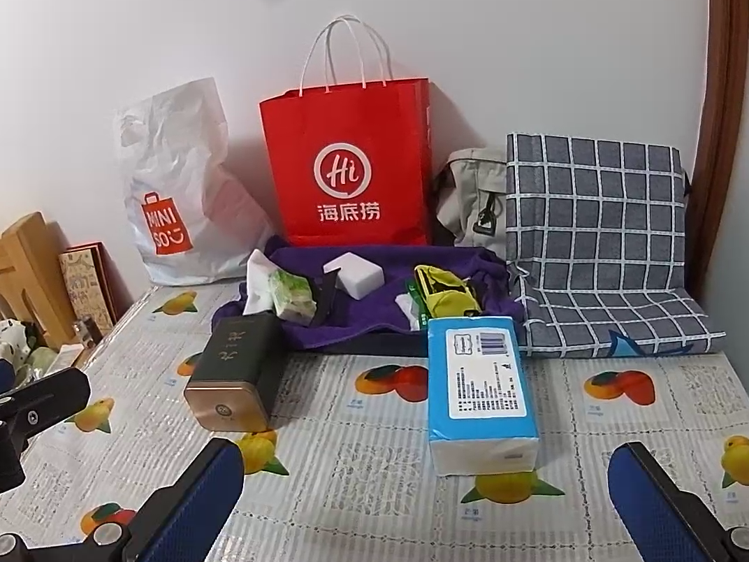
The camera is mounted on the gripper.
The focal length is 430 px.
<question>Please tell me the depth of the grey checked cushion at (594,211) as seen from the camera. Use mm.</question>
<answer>534</answer>
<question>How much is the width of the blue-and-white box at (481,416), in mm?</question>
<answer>86</answer>
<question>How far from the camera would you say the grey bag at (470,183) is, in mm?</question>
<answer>595</answer>
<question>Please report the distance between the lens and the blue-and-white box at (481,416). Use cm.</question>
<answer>34.2</answer>
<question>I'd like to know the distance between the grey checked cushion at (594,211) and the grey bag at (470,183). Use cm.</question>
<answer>18.0</answer>
